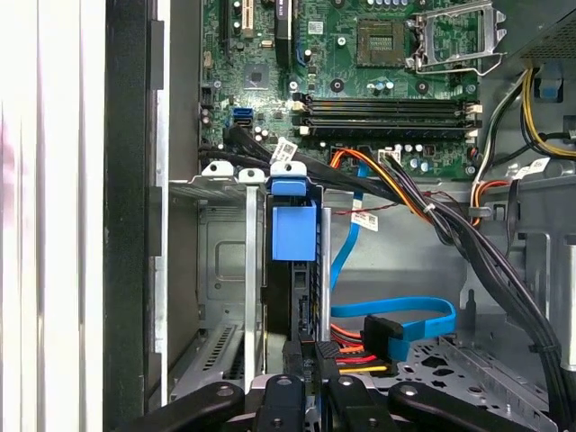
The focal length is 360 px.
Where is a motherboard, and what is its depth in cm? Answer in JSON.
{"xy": [317, 74], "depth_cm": 31.6}
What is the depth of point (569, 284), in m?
0.171
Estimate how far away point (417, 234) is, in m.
0.335
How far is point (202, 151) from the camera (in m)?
0.302
